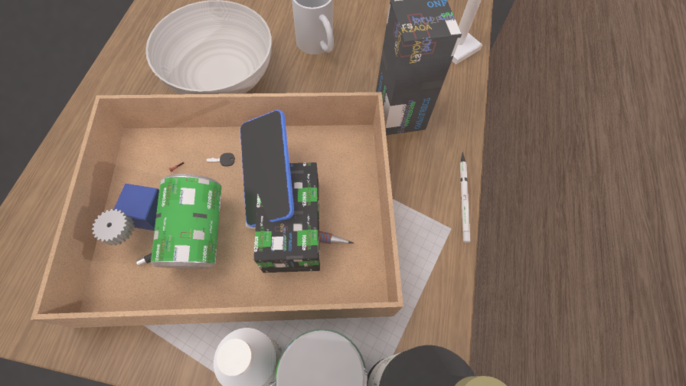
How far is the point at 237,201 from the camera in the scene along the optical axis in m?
0.56

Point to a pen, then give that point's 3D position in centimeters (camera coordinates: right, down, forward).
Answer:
[465,201], at (17.6, 1.2, 56.2)

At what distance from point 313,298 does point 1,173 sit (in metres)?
1.62

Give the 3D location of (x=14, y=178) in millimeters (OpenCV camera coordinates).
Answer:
(-1253, -57, 1482)

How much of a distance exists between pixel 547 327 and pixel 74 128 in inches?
37.63

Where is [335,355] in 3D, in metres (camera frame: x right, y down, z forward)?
(-0.006, 0.144, 0.344)

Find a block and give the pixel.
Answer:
(139, 204)

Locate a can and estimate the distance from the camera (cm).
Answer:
(187,222), 45.8 cm

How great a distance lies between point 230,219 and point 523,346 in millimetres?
753

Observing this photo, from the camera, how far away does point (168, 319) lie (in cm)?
45.2

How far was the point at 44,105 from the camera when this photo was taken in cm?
163.0

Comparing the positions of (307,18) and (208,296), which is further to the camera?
(307,18)

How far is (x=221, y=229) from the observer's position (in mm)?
539

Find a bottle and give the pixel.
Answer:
[246,358]

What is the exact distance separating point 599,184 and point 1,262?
969 mm

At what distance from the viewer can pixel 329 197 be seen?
565 mm

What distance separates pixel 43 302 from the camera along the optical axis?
0.43 m

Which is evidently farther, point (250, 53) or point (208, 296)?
point (250, 53)

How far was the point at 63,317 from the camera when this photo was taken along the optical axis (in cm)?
41.6

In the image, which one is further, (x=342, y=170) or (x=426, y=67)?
(x=342, y=170)

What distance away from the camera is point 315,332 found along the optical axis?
35.3 cm
